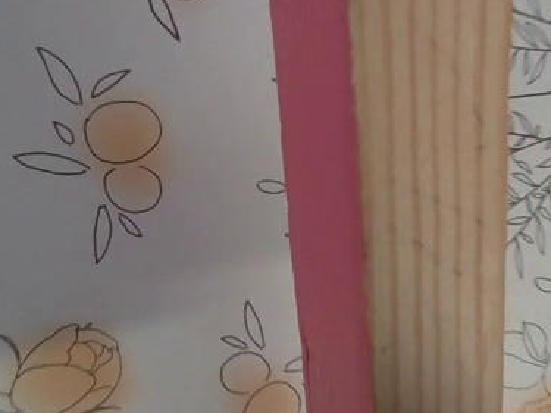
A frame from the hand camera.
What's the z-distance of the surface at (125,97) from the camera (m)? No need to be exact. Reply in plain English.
Seen from the camera, the surface at (125,97) lies at a depth of 0.12 metres.
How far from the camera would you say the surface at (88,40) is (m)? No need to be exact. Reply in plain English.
The surface at (88,40) lies at roughly 0.12 metres from the camera.
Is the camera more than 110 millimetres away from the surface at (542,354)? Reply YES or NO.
YES
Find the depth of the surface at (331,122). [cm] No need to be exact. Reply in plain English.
The surface at (331,122) sits 6 centimetres from the camera.
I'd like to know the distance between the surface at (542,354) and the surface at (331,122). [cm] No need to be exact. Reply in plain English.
In the real scene, the surface at (542,354) and the surface at (331,122) are separated by 12 centimetres, point to point.
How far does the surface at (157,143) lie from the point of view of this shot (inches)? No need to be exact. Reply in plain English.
The surface at (157,143) sits 5 inches from the camera.
